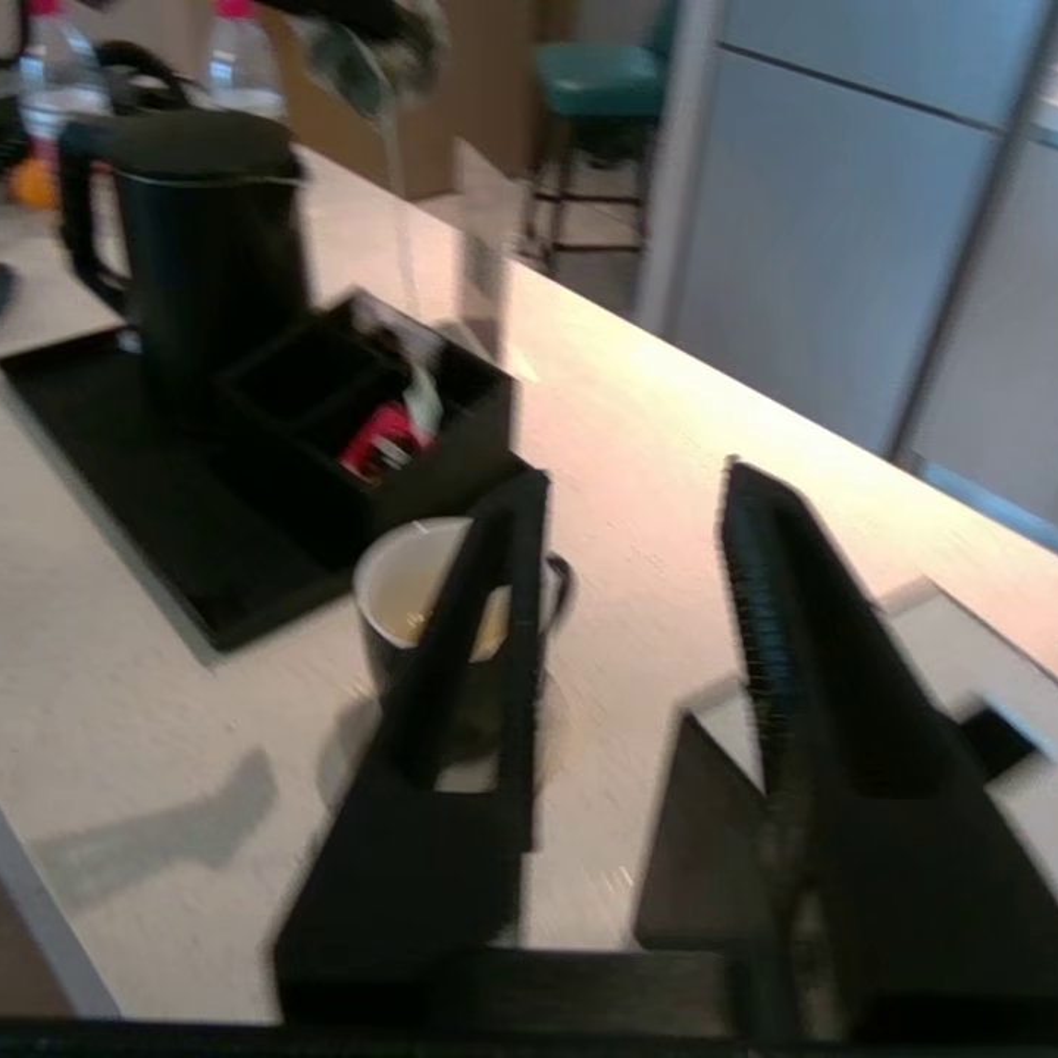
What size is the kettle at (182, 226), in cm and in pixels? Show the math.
True size: about 20.7 cm
Edges: (176, 110), (195, 429)
Size in the image = sqrt((195 - 176)^2 + (429 - 110)^2) = 320 px
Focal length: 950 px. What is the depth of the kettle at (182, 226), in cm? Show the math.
Distance = focal length * true size / size in the image = 950 * 20.7 / 320 = 61.5 cm
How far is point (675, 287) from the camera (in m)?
2.07
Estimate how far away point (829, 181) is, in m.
1.70
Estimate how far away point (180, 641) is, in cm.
52.0
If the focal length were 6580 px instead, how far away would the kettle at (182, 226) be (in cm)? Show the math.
Distance = focal length * true size / size in the image = 6580 * 20.7 / 320 = 425.6 cm
